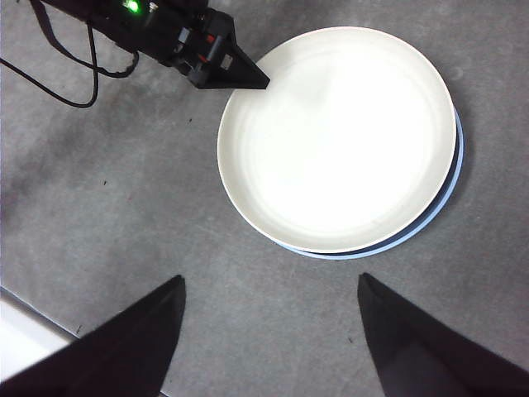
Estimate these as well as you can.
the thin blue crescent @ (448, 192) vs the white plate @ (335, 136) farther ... white plate
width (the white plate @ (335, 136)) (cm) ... 20.8
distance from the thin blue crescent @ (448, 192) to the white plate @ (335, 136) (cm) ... 11.0
